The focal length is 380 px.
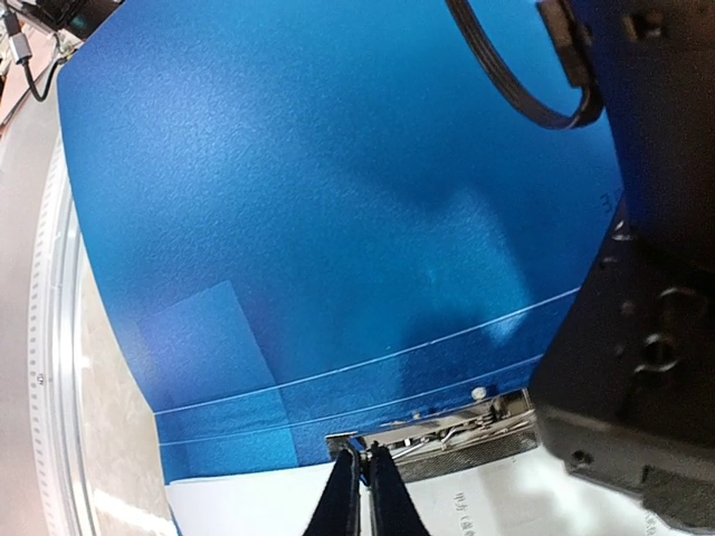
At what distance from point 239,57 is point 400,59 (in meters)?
0.07

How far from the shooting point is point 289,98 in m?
0.14

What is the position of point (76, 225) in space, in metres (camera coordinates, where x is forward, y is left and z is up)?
(0.271, 0.249, 0.037)

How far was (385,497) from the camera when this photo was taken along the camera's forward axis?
0.225ft

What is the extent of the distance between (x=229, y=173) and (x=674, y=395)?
164mm

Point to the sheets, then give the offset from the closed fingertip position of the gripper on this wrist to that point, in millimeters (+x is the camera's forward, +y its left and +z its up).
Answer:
(257, 503), offset (63, 50, -62)

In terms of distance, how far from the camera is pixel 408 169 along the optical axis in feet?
0.46

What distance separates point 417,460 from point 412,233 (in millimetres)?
88

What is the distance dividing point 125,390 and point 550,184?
261 millimetres

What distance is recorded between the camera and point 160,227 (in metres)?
0.17

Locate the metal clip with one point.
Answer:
(458, 430)

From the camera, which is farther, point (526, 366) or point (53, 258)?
point (53, 258)

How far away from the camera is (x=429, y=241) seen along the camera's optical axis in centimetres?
14.2

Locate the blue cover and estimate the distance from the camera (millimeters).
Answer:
(313, 190), 150 millimeters

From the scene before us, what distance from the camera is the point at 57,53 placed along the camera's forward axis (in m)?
0.30

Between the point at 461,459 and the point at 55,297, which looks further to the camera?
the point at 55,297

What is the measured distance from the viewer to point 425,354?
0.469 ft

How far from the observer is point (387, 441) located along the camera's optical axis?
0.460ft

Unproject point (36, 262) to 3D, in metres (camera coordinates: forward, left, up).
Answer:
(0.298, 0.336, 0.004)

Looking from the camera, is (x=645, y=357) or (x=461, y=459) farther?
(x=461, y=459)
